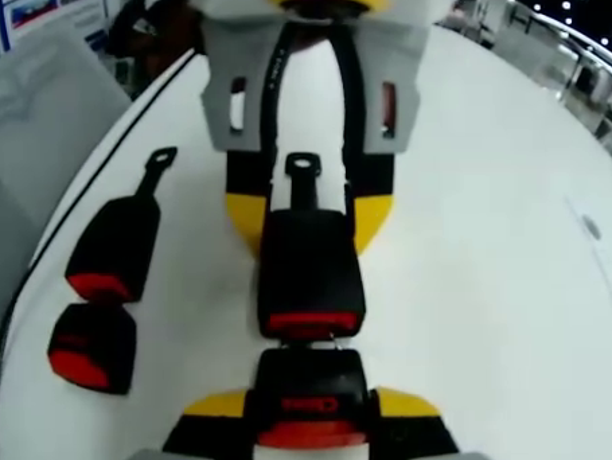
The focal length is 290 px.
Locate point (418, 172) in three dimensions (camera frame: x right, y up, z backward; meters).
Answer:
(0.100, 0.053, -0.238)

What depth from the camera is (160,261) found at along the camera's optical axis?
0.169 m

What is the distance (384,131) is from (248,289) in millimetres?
113

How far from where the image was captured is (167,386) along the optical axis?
4.75 inches

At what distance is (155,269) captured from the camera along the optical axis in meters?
0.164

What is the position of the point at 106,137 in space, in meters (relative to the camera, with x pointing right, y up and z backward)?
(-0.237, 0.121, -0.271)

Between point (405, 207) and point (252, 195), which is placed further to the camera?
point (405, 207)

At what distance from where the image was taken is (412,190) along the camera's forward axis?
0.728 ft

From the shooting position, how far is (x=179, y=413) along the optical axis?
112 millimetres

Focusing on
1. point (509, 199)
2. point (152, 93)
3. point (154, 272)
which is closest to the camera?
point (154, 272)

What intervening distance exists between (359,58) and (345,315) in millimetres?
113

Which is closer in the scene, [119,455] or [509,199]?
[119,455]

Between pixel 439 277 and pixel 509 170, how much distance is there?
20.7cm

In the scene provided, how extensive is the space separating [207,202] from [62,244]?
0.447 ft

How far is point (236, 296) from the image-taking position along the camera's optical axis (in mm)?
157

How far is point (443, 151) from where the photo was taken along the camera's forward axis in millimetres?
267

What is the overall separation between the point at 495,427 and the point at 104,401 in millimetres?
230

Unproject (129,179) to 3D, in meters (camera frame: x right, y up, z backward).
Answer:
(-0.157, 0.050, -0.220)

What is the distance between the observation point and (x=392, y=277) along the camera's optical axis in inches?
6.69

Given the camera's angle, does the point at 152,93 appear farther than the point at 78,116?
Yes

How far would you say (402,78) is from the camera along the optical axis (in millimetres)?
107

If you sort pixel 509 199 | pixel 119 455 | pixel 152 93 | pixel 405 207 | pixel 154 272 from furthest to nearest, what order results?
pixel 152 93 > pixel 509 199 > pixel 405 207 > pixel 154 272 > pixel 119 455

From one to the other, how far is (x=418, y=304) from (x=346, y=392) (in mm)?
79
